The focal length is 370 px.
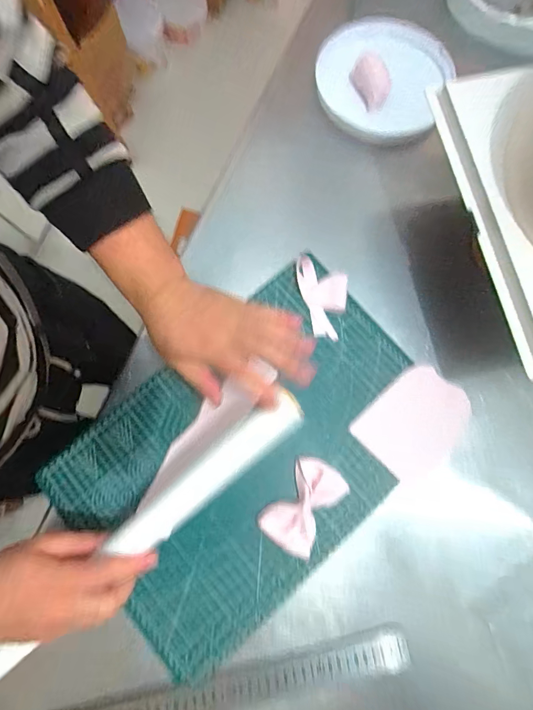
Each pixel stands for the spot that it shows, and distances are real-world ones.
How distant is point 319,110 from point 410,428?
468mm

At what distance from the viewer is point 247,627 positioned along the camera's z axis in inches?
16.91

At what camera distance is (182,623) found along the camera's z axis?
16.93 inches

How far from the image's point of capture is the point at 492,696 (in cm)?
39.7

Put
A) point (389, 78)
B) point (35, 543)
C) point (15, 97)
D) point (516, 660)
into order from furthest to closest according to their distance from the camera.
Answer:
point (389, 78)
point (516, 660)
point (35, 543)
point (15, 97)

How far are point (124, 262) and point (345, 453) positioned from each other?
33.1 cm

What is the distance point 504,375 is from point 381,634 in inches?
13.69

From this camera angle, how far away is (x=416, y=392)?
0.487 metres

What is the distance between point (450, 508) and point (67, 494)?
469 millimetres

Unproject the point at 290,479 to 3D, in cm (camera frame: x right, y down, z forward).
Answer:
(2.9, 15.0, 46.0)

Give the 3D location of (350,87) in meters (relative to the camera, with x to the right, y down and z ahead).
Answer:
(0.130, -0.416, 0.559)

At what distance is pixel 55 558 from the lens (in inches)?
13.46

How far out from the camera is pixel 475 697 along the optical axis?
403 millimetres

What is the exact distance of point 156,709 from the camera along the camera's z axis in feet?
1.356

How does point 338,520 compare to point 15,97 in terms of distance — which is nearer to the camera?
point 15,97

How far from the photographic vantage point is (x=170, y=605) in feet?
1.423

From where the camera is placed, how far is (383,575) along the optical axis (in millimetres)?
465

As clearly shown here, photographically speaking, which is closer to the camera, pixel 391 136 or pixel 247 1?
pixel 391 136

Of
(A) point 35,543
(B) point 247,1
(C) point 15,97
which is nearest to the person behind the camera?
(C) point 15,97

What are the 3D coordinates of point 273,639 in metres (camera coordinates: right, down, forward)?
(0.008, 0.315, 0.429)

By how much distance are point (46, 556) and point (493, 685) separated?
1.515ft

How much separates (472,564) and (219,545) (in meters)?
0.297

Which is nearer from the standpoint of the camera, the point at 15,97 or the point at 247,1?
the point at 15,97
